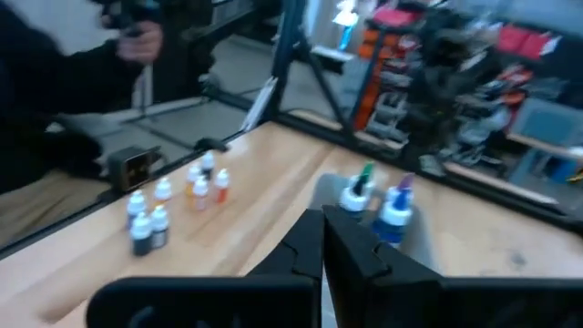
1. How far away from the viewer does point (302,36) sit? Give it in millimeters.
661 millimeters
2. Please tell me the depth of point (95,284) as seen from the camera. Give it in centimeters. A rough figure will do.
27 centimeters
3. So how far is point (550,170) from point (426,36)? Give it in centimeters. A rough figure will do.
407 centimeters
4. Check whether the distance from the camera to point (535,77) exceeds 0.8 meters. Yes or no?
yes
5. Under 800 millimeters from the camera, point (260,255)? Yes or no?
yes
